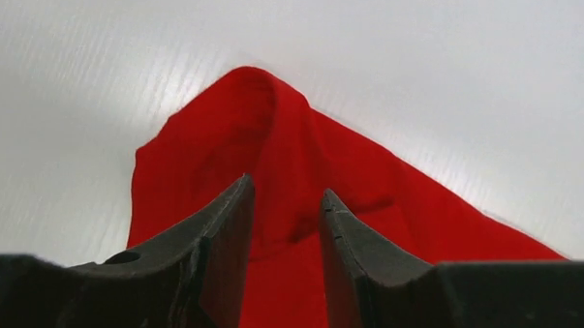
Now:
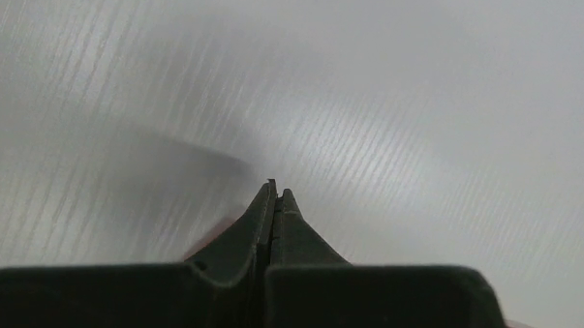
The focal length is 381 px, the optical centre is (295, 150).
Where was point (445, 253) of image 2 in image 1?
[431, 86]
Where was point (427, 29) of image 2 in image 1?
out of view
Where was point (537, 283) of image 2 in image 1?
[533, 128]
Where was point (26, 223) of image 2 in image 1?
[106, 26]
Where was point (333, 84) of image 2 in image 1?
out of view
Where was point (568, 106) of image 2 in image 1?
out of view
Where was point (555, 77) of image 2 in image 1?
out of view
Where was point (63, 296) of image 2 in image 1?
on the gripper
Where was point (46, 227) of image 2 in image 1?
[119, 31]
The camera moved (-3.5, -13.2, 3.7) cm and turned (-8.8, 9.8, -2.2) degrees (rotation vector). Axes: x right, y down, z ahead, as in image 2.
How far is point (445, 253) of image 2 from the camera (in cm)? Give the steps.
In image 1: (431, 86)
Lens distortion: small
With the camera's turn undone = (431, 86) rotated by (8.8, -9.8, 2.2) degrees = (368, 32)
Disparity in y = 32 - 253 = -221 px
Pixels from centre = 32 - 150 = -118 px
Depth = (focal length · move down - pixels from centre · move ahead) / disparity = (381 · (-13.2) - (-118) · 3.7) / (-221) = (-5029.2 - (-436.6)) / (-221) = -4592.6 / (-221) = 20.8 cm
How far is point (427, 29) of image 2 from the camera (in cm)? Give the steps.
In image 1: out of view, so can't triangulate
Depth ≈ 17.9 cm
